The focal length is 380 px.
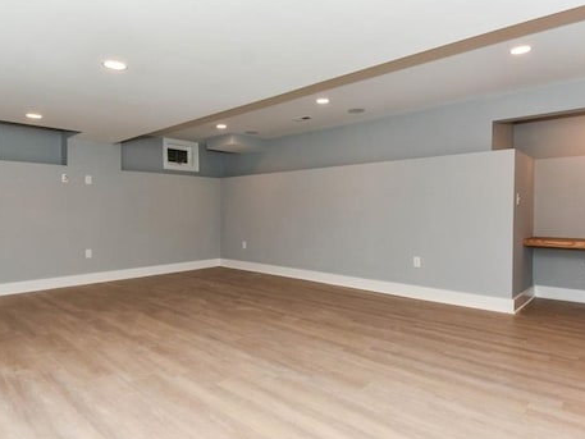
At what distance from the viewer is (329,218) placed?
19.3 feet

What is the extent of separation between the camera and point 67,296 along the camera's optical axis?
490cm

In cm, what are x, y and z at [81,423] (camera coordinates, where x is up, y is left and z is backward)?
(-108, 112, -198)

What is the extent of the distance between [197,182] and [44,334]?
14.0ft

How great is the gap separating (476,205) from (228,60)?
321 cm

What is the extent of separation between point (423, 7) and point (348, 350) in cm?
244

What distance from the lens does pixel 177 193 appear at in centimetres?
695

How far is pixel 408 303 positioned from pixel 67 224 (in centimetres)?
491

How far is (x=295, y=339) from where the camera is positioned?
336 cm

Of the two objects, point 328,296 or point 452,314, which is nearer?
point 452,314

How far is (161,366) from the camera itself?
2.74 m

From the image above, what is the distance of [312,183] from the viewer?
6.11 m

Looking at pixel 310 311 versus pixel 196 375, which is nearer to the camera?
pixel 196 375

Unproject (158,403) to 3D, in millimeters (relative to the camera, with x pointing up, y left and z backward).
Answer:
(-1081, 791, -2211)

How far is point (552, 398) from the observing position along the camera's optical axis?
232cm

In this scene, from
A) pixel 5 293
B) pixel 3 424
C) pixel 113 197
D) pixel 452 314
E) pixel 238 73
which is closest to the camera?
pixel 3 424

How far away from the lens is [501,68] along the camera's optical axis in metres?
3.69

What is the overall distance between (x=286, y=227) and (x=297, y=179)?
83 centimetres

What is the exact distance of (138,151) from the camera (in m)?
6.59

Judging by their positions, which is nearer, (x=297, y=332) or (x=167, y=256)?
(x=297, y=332)

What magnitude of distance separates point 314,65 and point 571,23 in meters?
1.85

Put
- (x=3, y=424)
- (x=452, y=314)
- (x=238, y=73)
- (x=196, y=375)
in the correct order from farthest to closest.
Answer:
(x=452, y=314) → (x=238, y=73) → (x=196, y=375) → (x=3, y=424)

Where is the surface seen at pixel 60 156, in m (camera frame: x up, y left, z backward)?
(0.94, 3.50, -5.69)
